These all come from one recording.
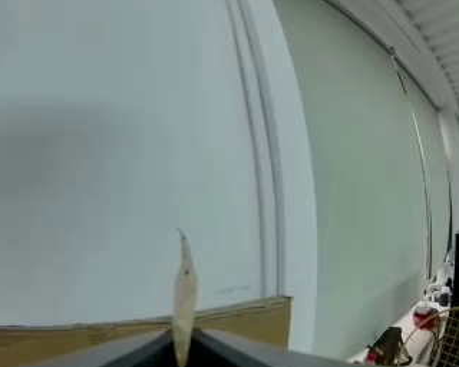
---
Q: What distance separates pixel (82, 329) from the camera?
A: roughly 0.19 meters
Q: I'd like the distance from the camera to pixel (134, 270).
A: roughly 0.26 meters
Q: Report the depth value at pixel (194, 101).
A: roughly 0.37 meters
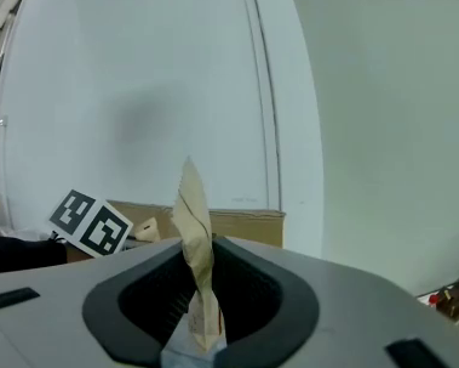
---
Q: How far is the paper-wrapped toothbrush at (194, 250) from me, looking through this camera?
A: roughly 0.10 meters
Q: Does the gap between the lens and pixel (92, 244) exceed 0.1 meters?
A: yes
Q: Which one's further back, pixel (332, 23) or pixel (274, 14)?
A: pixel (332, 23)
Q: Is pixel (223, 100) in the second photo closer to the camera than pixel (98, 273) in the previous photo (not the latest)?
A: no
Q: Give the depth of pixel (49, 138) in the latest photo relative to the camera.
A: roughly 0.63 meters
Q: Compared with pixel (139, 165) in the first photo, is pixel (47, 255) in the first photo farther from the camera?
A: no
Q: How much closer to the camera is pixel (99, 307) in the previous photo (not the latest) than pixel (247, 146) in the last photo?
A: 0.21 meters
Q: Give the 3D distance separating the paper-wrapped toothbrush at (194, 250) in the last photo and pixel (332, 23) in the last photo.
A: roughly 0.72 meters
